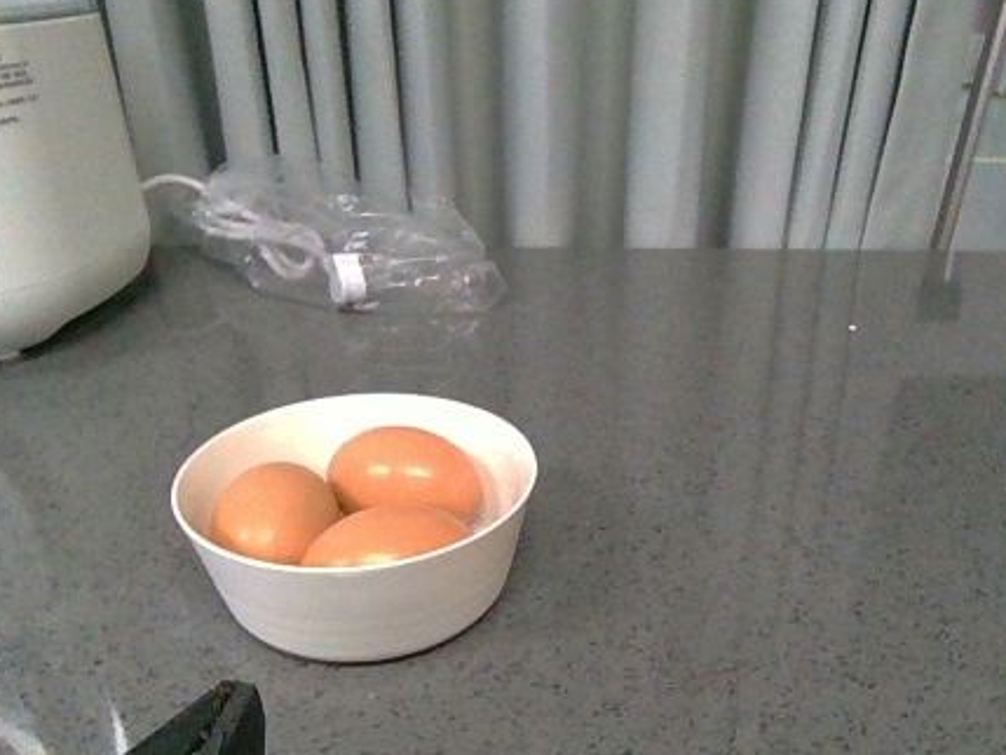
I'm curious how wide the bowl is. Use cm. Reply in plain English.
The span of the bowl from edge to edge is 10.4 centimetres.
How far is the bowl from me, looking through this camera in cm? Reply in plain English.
Relative to the camera, the bowl sits at a depth of 27.4 centimetres.
